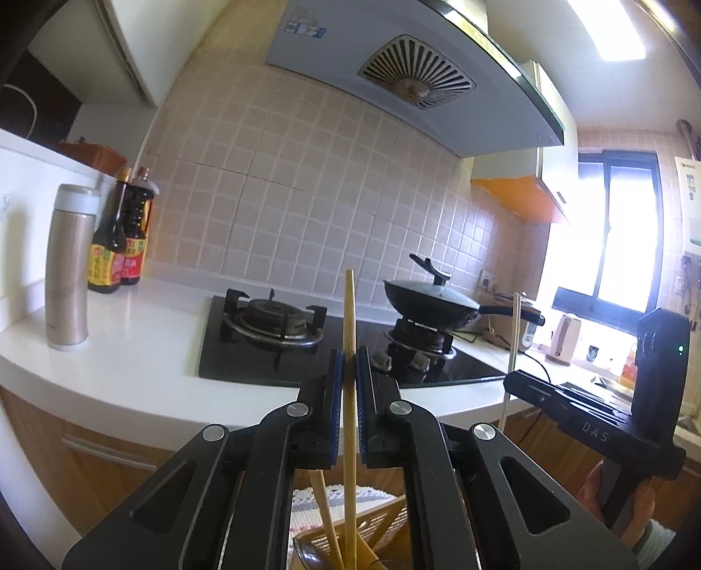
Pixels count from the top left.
I'd like the distance from the camera to the surface at (144, 417). I need it in cm.
Answer:
approximately 18.8 cm
I'm trying to figure out if the surface at (384, 429) or the surface at (537, 348) is closer to the camera. Which?
Answer:
the surface at (384, 429)
The surface at (546, 254) is how far from the camera in cm?
Answer:
approximately 117.6 cm
